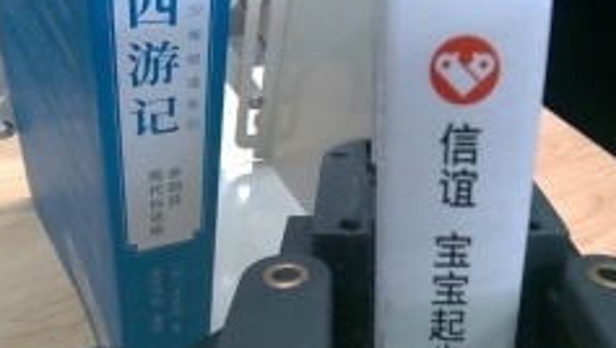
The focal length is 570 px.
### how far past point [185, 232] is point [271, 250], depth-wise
~16.4 centimetres.

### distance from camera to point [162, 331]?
~17.8 centimetres.

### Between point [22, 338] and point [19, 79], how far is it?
~11.5 centimetres.

